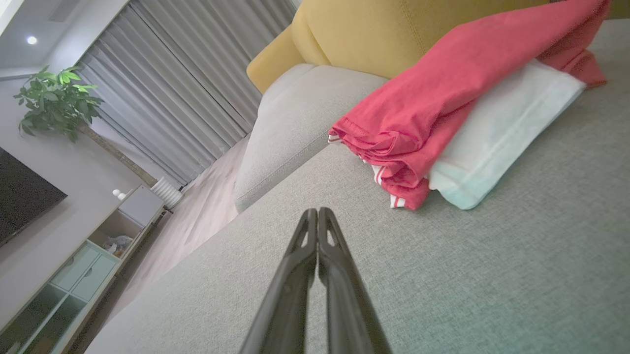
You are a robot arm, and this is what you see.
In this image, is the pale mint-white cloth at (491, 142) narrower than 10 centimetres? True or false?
True
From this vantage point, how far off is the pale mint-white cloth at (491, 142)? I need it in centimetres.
~17.5 centimetres
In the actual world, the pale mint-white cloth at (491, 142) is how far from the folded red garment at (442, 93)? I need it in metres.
~0.053 metres
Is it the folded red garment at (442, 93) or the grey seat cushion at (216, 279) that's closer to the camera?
The folded red garment
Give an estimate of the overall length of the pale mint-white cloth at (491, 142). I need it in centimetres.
~12.4 centimetres
